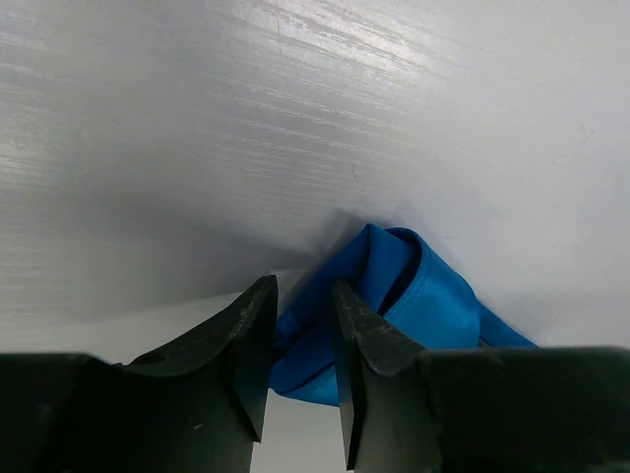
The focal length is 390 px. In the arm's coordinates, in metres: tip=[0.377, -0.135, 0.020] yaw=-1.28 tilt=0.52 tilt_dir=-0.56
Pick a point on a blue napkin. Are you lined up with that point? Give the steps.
Blue napkin: pixel (404, 281)
Going straight down, the gripper lands at: (295, 273)
Gap right in the picture ~ 0.036 m
Gap up in the picture ~ 0.001 m
Picture right, in the arm's axes = (cos(yaw), sin(yaw)) = (cos(-1.28), sin(-1.28)) = (0.287, -0.958)
Picture up, in the arm's axes = (-sin(yaw), cos(yaw)) = (0.958, 0.287)
Move = gap right * picture right + gap up * picture up = 0.036 * (0.287, -0.958) + 0.001 * (0.958, 0.287) = (0.011, -0.034) m
Target = tip + move = (0.377, -0.135) + (0.011, -0.034) = (0.388, -0.169) m
Length of the move = sqrt(0.011**2 + (-0.034)**2) = 0.036 m
Lined up (within 0.02 m)? 0.036 >= 0.02, so no
